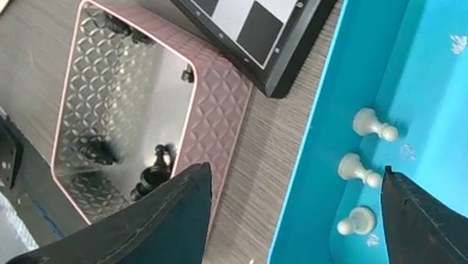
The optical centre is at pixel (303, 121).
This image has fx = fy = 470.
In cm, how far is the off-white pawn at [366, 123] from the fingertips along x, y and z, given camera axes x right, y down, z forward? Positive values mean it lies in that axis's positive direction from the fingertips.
3.7, -1.7, 10.6
